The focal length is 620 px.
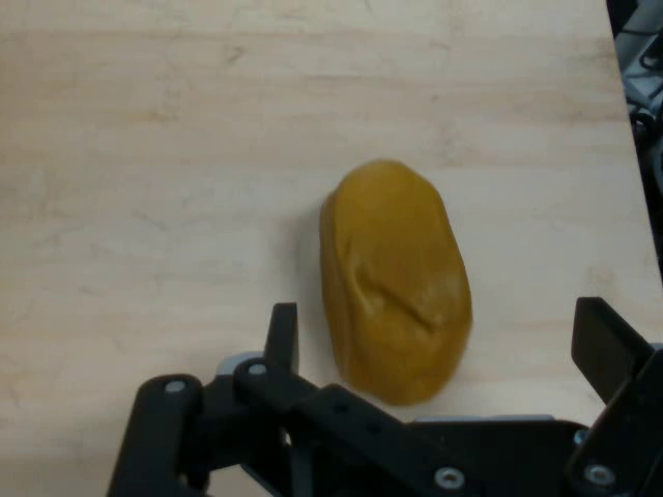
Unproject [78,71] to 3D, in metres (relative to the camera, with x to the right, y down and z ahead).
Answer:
(-0.111, -0.077, 0.277)

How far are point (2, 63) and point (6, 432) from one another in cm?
15.8

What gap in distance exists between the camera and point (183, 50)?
28.5 cm

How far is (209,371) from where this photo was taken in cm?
24.0

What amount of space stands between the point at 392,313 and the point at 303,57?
141 millimetres

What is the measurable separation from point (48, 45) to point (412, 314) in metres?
0.204

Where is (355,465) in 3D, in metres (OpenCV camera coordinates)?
(0.004, 0.036, 0.103)

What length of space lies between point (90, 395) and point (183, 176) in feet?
0.307

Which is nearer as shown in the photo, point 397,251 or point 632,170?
point 397,251

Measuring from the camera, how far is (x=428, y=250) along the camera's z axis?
0.214 m

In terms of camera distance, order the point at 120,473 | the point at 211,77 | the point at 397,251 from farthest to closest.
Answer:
the point at 211,77 → the point at 397,251 → the point at 120,473

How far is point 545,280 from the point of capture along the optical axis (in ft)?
0.862

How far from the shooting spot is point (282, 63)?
0.938 ft

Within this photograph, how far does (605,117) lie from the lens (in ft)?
0.954

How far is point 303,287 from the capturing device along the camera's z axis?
9.97 inches

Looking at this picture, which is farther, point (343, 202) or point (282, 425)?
point (343, 202)

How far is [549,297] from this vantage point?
261 mm

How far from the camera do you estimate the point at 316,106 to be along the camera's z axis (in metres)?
0.280

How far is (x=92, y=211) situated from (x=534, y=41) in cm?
21.5

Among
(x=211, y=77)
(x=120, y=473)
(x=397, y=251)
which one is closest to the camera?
(x=120, y=473)

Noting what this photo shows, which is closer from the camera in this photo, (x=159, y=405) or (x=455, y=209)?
(x=159, y=405)

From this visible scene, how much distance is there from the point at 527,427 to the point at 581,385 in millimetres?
150

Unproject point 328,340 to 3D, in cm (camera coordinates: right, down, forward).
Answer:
(-0.1, 3.7, 24.7)
